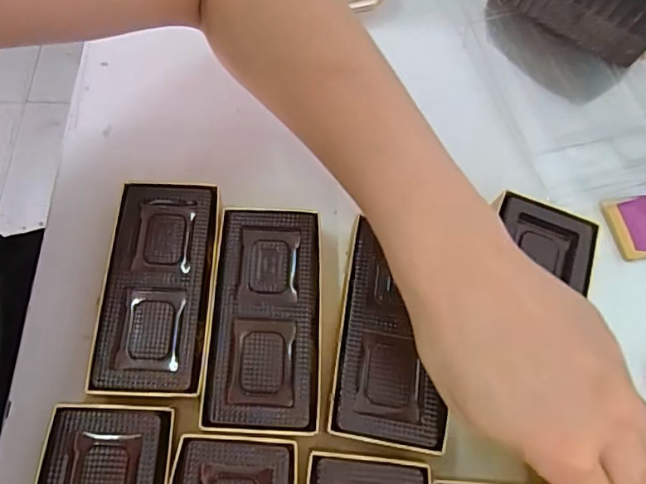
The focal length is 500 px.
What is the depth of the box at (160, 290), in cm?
27.9
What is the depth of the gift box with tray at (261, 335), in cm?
27.2
